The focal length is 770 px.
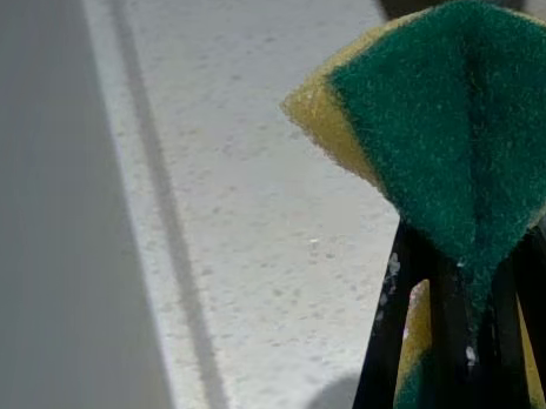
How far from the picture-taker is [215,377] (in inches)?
15.19

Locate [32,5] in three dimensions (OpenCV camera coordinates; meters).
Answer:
(-0.111, -0.093, 0.389)

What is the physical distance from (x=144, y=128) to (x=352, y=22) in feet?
0.498

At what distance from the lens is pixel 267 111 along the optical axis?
0.473 metres

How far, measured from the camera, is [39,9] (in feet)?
1.290

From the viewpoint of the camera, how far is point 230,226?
440 millimetres

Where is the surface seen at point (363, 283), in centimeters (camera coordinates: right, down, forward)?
(4.9, 4.3, 40.7)

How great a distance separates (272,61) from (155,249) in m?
0.162

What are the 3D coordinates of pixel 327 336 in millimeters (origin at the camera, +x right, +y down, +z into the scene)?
(29, 69, 396)

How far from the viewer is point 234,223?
17.33 inches

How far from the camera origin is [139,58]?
0.510 metres

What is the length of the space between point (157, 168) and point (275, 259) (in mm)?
80

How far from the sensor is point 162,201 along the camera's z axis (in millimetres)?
423

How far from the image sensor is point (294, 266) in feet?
1.377

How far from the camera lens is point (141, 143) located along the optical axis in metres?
0.425

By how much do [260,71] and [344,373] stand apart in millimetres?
203
